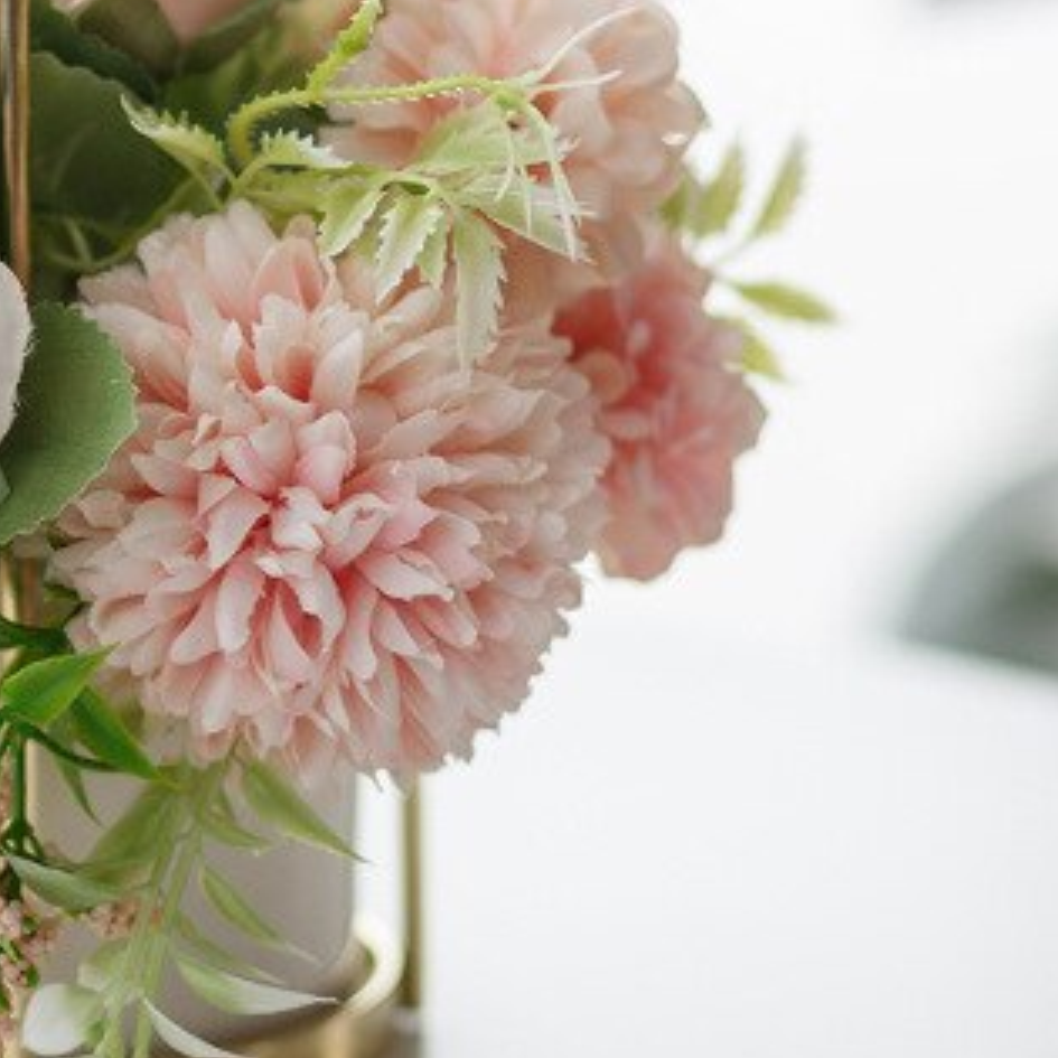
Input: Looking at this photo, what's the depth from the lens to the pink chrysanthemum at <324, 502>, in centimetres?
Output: 52.6 cm
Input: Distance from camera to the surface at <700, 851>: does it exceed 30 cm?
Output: Yes
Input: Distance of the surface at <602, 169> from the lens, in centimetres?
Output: 56.0 cm
